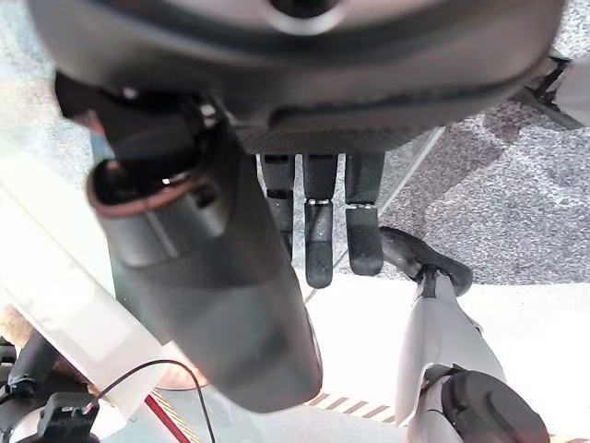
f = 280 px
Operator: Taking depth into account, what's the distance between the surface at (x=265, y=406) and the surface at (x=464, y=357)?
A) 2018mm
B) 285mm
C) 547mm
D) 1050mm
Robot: B
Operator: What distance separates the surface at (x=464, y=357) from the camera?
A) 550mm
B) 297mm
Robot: B
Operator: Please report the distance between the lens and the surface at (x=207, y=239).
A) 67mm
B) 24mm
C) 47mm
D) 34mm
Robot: A
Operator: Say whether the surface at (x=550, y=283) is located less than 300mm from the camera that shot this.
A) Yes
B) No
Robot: B
